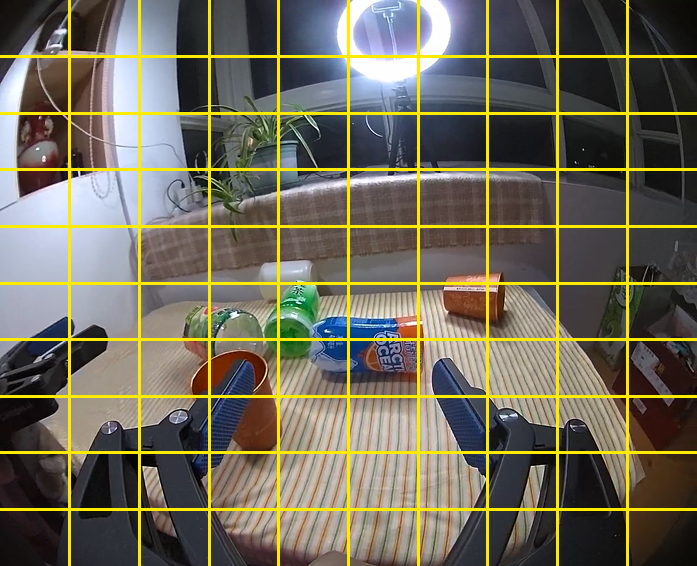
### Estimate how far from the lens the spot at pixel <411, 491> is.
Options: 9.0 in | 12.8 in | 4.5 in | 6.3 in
6.3 in

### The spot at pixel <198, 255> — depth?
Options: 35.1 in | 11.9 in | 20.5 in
20.5 in

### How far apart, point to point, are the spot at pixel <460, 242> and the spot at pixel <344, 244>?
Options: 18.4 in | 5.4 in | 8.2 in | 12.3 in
8.2 in

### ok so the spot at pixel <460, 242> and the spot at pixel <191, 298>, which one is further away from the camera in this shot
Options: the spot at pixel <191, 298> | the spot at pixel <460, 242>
the spot at pixel <191, 298>

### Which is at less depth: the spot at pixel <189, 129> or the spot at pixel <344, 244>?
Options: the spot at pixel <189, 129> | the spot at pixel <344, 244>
the spot at pixel <344, 244>

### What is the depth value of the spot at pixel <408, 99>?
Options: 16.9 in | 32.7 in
16.9 in

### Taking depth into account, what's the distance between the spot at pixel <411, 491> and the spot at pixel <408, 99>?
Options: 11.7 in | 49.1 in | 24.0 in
24.0 in

